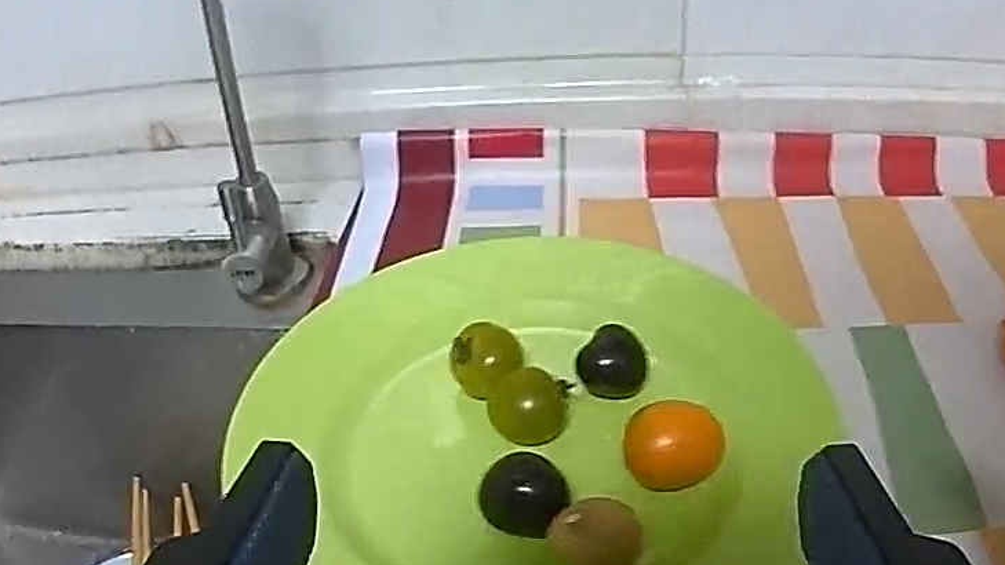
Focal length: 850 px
Could you tell me whether the orange fruit at (677, 443) would fit into a gap 1.5 centimetres wide? Return a boolean.

False

distance camera the orange fruit at (677, 443)

27.2 centimetres

